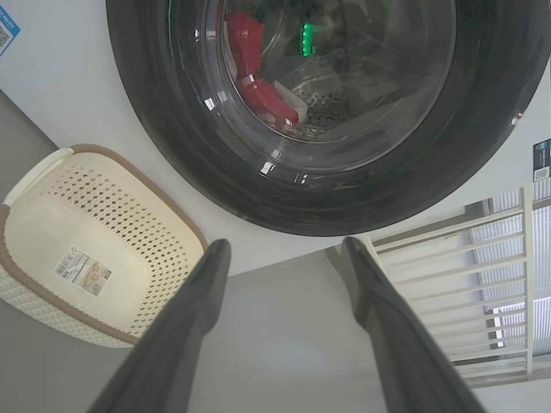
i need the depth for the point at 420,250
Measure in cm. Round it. 151 cm
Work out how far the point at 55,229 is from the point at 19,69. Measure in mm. 247 mm
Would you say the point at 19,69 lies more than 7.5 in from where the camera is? yes
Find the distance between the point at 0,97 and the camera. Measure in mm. 452 mm
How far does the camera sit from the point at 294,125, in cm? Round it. 49 cm
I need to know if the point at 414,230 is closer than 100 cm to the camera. no
